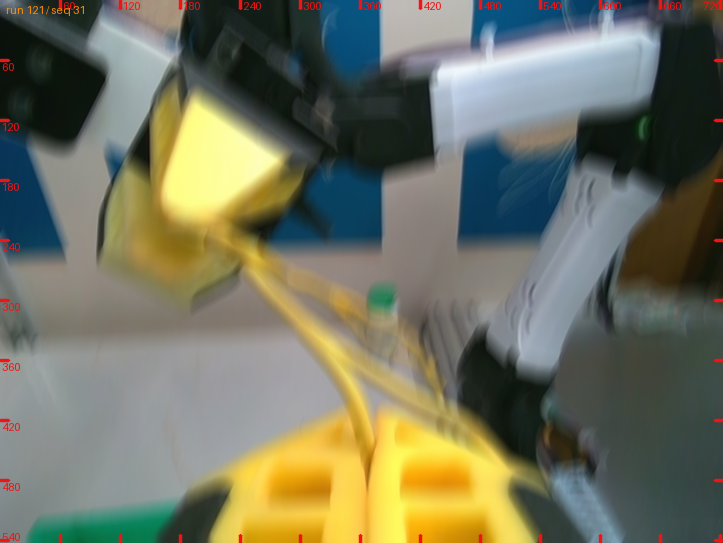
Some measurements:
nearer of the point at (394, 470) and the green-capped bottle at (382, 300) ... the point at (394, 470)
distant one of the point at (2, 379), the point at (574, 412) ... the point at (2, 379)
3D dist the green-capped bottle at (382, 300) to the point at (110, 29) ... 484 millimetres
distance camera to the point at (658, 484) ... 469 millimetres
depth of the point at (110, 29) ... 168 millimetres
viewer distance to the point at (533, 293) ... 408 millimetres
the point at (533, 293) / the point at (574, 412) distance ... 247 millimetres
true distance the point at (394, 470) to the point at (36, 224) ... 843 millimetres
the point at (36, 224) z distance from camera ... 713 millimetres
